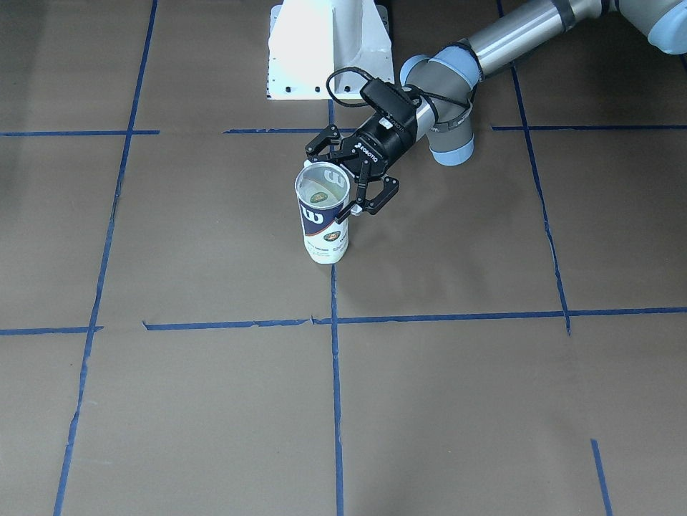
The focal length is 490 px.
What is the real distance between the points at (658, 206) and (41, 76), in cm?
126.4
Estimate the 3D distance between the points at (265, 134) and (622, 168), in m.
0.717
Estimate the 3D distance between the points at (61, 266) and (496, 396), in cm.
76.4
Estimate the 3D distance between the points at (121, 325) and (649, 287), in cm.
91.7
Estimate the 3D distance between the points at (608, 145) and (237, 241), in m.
0.765
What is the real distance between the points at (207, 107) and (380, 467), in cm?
76.2
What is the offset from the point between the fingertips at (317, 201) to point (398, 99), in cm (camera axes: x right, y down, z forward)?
11.5, -12.7, -6.4
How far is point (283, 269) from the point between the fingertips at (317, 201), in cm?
19.5
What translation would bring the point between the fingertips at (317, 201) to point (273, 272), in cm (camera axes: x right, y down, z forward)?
-9.1, 10.8, 14.0
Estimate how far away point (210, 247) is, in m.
0.880
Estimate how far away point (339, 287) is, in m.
0.854
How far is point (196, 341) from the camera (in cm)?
81.1
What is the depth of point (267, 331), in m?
0.819
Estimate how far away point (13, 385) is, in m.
0.772
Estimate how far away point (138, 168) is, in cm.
93.7
